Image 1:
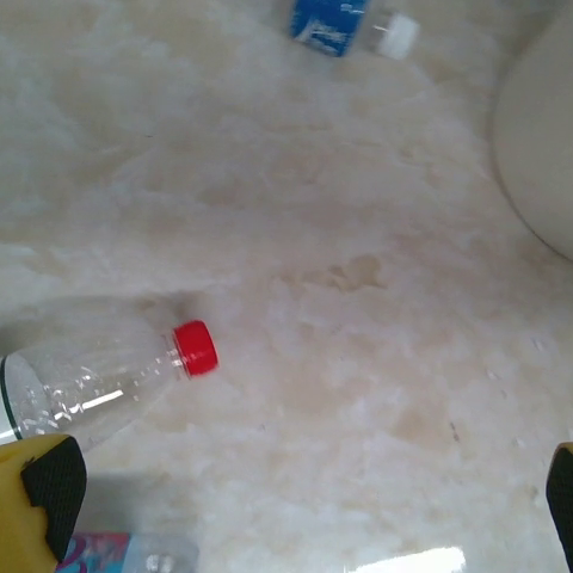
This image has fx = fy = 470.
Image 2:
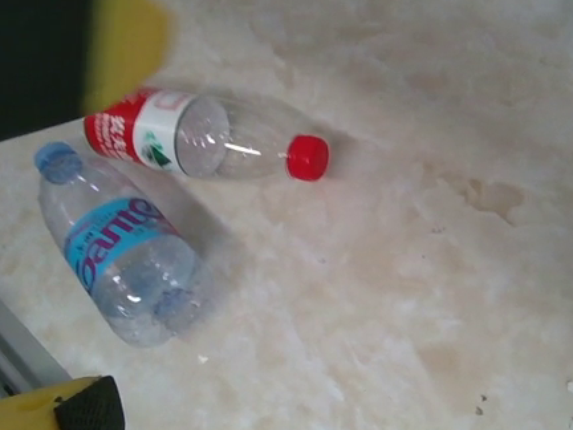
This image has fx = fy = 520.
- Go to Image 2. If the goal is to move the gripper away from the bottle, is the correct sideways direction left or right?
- Right
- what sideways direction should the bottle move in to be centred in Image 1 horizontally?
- Right
